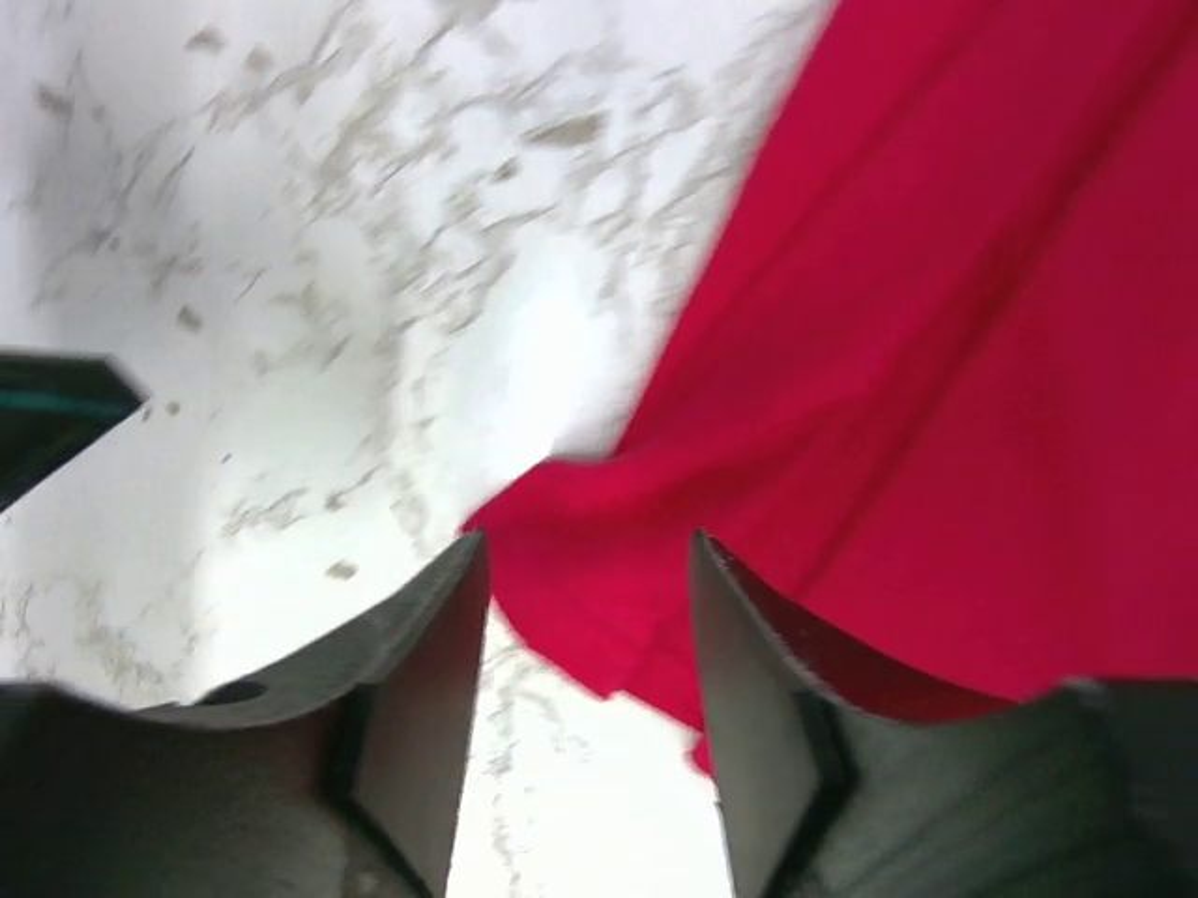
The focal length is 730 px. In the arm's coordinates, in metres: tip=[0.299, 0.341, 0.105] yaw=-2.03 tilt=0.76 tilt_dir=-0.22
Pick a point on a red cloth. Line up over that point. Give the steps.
Red cloth: pixel (899, 356)
Where the gripper would land: (640, 489)
Gap right in the image ~ 0.072 m
Gap up in the image ~ 0.039 m
Image right, in the arm's axes = (cos(yaw), sin(yaw)) = (cos(-2.03), sin(-2.03)) = (-0.443, -0.896)
Image up, in the arm's axes = (-sin(yaw), cos(yaw)) = (0.896, -0.443)
Move = gap right * image right + gap up * image up = 0.072 * (-0.443, -0.896) + 0.039 * (0.896, -0.443) = (0.003, -0.082) m
Target = tip + move = (0.299, 0.341) + (0.003, -0.082) = (0.302, 0.259) m
Distance to move = sqrt(0.003**2 + (-0.082)**2) = 0.082 m
Lined up before moving (within 0.02 m)? 0.082 >= 0.02, so no
